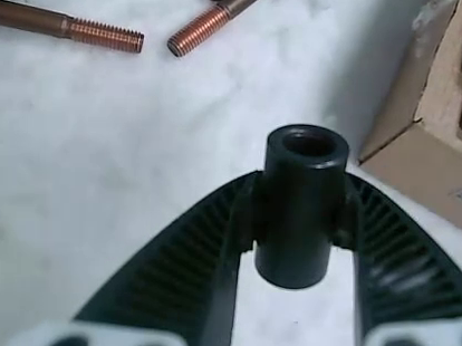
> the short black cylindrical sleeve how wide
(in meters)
~0.019 m
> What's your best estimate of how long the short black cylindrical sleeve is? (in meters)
~0.041 m
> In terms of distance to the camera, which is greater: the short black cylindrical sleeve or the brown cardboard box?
The brown cardboard box
